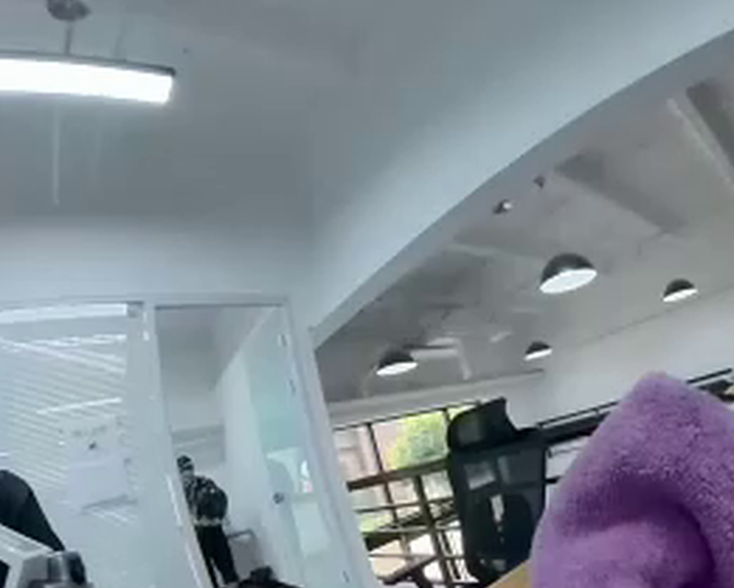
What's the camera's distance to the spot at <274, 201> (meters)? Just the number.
3.74
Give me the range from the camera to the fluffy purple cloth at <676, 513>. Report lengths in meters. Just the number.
0.07
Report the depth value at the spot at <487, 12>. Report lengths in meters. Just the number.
2.17
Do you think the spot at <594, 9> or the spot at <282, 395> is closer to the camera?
spot at <594, 9>
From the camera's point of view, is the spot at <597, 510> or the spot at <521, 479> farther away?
spot at <521, 479>
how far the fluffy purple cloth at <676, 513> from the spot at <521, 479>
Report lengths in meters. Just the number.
1.54
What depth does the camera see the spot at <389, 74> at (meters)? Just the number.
2.89
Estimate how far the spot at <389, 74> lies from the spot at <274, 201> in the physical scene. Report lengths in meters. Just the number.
1.36
